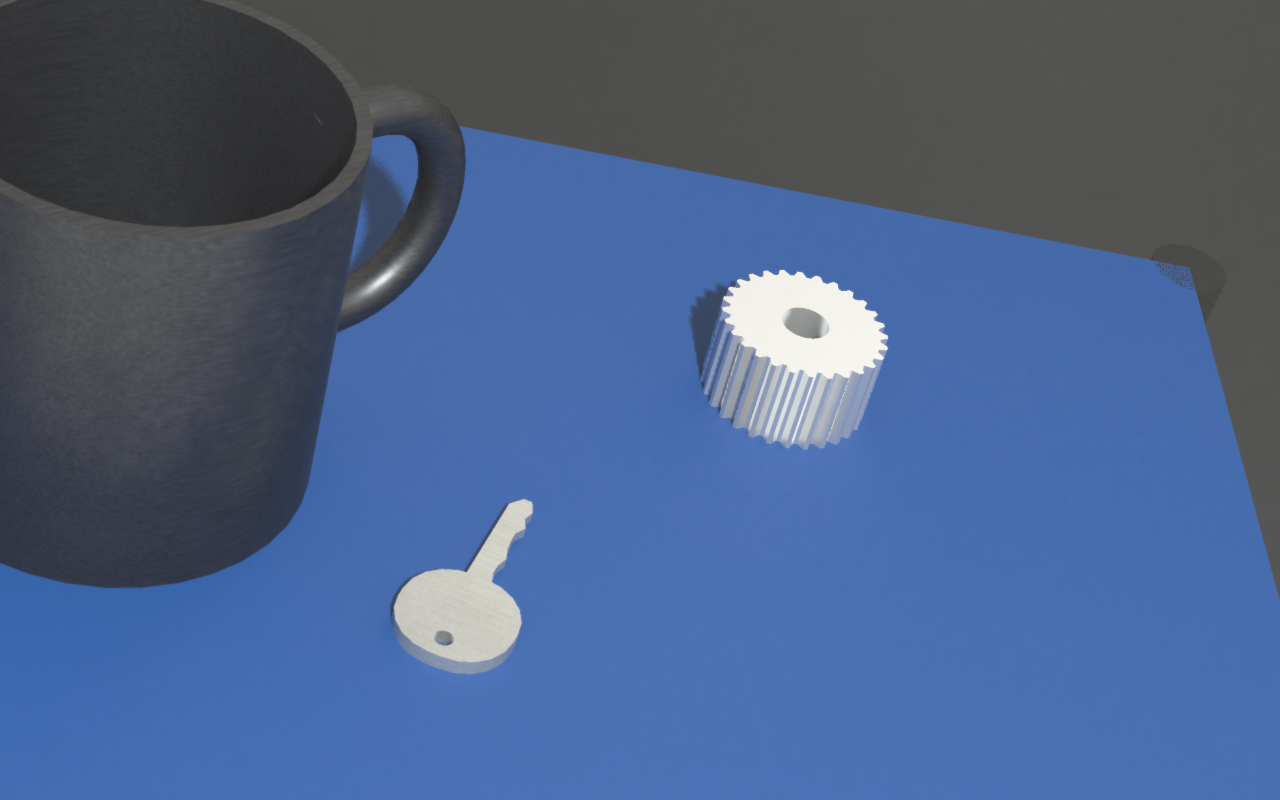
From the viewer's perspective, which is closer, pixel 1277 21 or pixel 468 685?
pixel 468 685

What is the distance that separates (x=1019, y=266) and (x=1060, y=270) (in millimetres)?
11

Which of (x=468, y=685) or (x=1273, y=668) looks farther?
(x=1273, y=668)

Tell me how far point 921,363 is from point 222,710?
0.673 ft

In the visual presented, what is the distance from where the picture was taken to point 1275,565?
100.5 cm

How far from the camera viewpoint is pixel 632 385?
56.4cm

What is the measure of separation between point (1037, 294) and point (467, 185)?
14.4 centimetres

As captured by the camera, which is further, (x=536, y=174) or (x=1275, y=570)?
(x=1275, y=570)

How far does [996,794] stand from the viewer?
492mm

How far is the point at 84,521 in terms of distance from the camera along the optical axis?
0.470 m

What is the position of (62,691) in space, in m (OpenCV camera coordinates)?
(-0.105, 0.053, 0.459)

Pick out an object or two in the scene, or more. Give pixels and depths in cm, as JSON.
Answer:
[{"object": "mug", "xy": [182, 325], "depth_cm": 44.3}, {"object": "key", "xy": [464, 607], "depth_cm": 49.4}]

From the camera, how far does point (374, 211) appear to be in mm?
593

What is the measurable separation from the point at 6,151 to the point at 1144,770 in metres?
0.257

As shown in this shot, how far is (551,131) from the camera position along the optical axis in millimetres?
1352

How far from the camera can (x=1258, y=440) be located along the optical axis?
99.7 cm

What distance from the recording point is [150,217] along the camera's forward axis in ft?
1.713

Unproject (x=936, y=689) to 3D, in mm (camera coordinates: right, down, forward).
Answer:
(60, 59, 511)
